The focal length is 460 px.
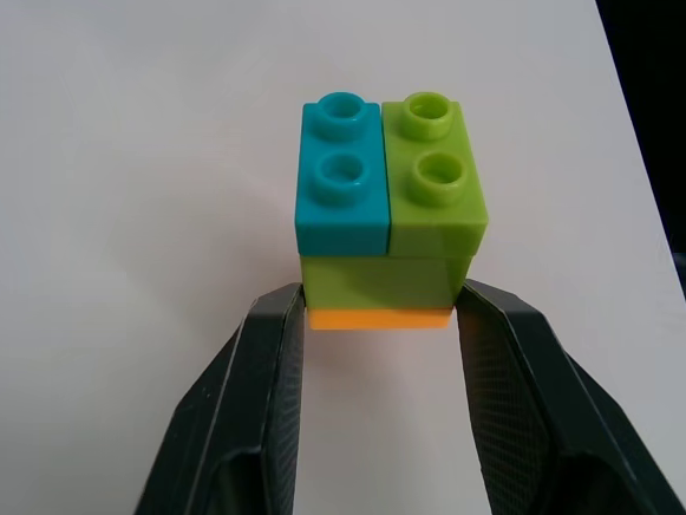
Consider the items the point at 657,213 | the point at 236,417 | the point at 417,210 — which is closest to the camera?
the point at 236,417

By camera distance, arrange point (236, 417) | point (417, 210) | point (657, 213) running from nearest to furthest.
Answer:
point (236, 417) < point (417, 210) < point (657, 213)

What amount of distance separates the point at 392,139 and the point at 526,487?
0.063m

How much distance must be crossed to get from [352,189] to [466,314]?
3.6 cm

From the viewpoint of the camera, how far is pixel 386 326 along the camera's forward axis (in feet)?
0.350

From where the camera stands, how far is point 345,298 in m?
0.098

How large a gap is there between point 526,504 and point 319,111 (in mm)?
76

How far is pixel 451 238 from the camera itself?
0.085 meters

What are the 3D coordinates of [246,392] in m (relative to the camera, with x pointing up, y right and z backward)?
(-0.018, -0.013, -0.064)

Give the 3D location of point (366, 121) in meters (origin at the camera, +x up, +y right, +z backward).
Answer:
(0.027, 0.005, -0.091)

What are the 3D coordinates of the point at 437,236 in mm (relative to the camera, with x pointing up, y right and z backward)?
(4, 17, -85)

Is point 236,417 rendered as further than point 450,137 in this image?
No

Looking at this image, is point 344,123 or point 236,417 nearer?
point 236,417

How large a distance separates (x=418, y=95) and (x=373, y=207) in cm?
2.8

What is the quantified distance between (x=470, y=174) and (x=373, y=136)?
20 mm

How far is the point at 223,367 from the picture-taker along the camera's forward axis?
69 millimetres

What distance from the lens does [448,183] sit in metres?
0.081

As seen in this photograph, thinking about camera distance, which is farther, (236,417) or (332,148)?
(332,148)

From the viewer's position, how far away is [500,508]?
0.240ft

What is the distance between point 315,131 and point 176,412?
58 millimetres

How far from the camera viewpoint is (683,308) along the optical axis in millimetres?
146

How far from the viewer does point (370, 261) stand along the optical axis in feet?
0.298

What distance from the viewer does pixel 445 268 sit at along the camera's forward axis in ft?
0.297
